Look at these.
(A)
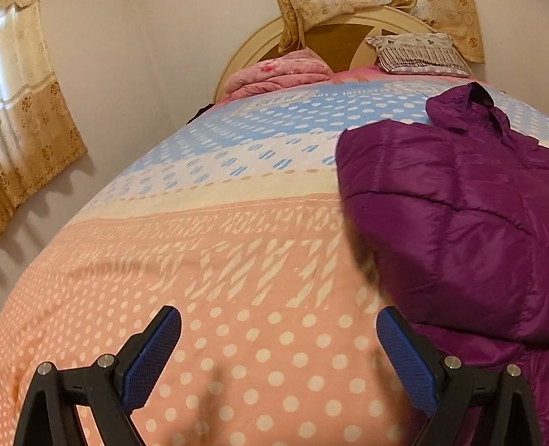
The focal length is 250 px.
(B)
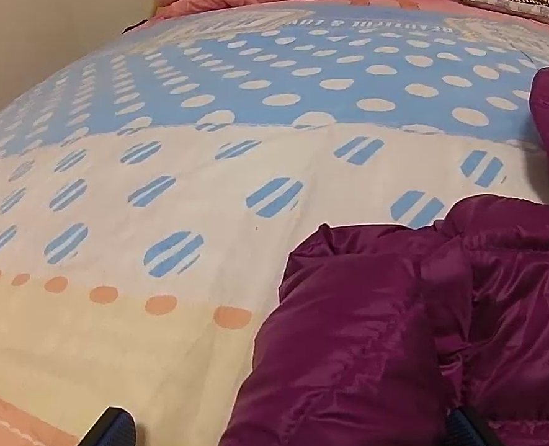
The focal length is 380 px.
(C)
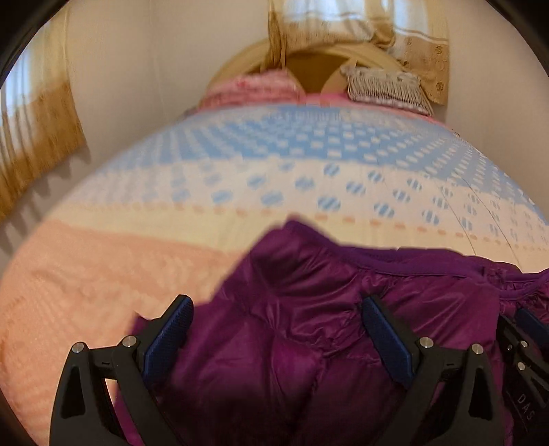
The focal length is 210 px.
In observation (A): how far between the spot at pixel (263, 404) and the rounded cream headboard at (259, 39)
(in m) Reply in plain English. The spot at pixel (263, 404) and the rounded cream headboard at (259, 39) sit about 1.916 metres from each other.
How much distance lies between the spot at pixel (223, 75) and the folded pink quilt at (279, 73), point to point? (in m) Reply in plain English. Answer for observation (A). As the crow flies, the spot at pixel (223, 75) to the folded pink quilt at (279, 73) is 0.738 metres.
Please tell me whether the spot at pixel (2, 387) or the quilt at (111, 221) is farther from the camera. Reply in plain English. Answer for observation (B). Between the spot at pixel (2, 387) and the quilt at (111, 221), the object deeper in the scene is the quilt at (111, 221).
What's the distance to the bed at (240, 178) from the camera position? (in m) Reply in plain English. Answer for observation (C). The distance from the camera to the bed at (240, 178) is 0.318 metres.
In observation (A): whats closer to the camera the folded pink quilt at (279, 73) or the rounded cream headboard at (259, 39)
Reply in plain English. Out of the folded pink quilt at (279, 73) and the rounded cream headboard at (259, 39), closest to the camera is the folded pink quilt.
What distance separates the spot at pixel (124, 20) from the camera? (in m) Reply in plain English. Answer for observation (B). The range from the camera to the spot at pixel (124, 20) is 1.615 metres.
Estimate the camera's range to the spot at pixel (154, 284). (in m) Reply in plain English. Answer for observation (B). The spot at pixel (154, 284) lies at roughly 0.159 metres from the camera.
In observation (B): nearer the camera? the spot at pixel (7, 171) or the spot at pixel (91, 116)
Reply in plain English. When the spot at pixel (7, 171) and the spot at pixel (91, 116) are compared by distance to the camera, the closer is the spot at pixel (7, 171).
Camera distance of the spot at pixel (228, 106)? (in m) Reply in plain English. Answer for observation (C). The z-distance from the camera to the spot at pixel (228, 106) is 1.014 metres.
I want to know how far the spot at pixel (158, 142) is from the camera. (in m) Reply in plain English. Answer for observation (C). The z-distance from the camera to the spot at pixel (158, 142) is 0.642 metres.
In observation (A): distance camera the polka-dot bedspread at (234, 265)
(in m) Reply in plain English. The distance from the camera to the polka-dot bedspread at (234, 265) is 0.219 metres.
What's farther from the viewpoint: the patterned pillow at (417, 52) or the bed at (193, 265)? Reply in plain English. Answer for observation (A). Between the patterned pillow at (417, 52) and the bed at (193, 265), the more distant from the lens is the patterned pillow.
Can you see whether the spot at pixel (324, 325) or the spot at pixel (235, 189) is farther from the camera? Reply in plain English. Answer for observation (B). Comparing the spot at pixel (324, 325) with the spot at pixel (235, 189), the object at greater depth is the spot at pixel (235, 189).
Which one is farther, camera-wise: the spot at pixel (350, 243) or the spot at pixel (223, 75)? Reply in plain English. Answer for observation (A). Between the spot at pixel (223, 75) and the spot at pixel (350, 243), the one that lies farther from the camera is the spot at pixel (223, 75).
